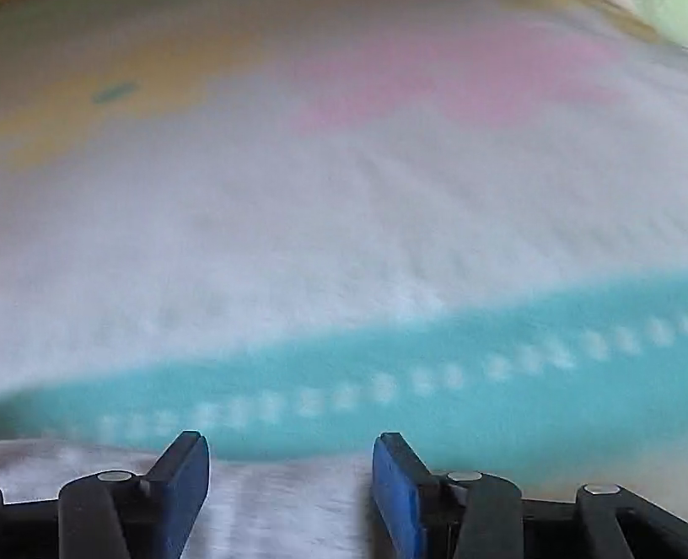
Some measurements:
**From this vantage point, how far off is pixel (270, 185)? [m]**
0.43

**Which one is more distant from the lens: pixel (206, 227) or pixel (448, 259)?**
pixel (206, 227)

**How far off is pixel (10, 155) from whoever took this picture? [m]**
0.56

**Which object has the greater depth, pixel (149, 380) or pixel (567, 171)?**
pixel (567, 171)

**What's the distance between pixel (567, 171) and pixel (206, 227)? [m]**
0.24

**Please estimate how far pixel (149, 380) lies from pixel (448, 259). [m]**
0.17

